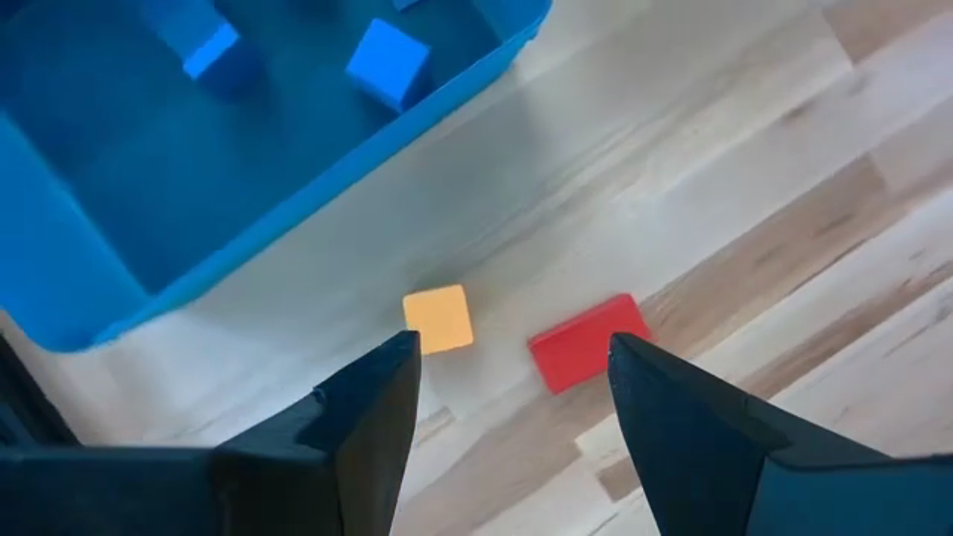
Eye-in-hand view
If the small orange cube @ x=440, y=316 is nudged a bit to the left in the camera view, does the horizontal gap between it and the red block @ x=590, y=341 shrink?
No

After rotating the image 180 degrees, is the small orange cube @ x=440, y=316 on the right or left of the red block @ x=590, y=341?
Right

